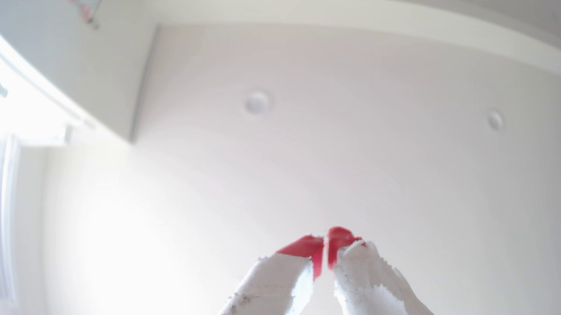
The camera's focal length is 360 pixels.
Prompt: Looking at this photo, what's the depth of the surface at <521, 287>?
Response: It's 0.534 metres away.

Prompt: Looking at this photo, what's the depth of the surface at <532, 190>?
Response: It's 0.569 metres away.

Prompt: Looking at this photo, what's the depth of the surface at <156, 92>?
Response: It's 0.604 metres away.

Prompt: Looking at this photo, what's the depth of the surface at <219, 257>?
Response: It's 0.557 metres away.

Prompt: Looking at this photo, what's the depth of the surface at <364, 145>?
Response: It's 0.588 metres away.

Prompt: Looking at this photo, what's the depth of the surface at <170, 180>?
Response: It's 0.577 metres away.

